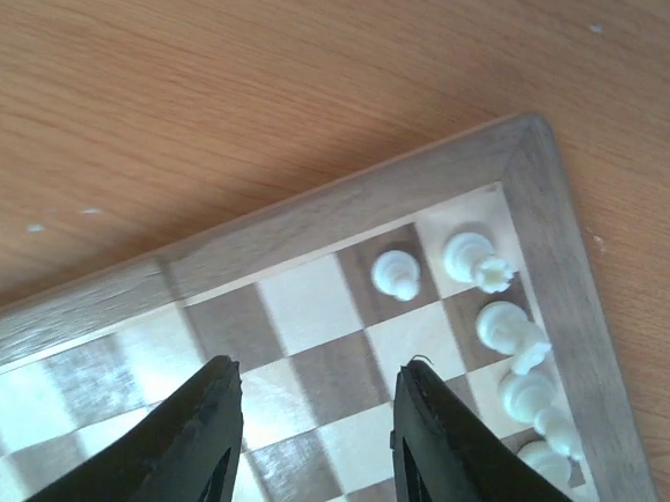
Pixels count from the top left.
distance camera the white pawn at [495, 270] 0.134 m
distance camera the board 0.163 m
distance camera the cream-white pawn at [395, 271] 0.156 m
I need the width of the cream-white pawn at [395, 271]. 0.016 m
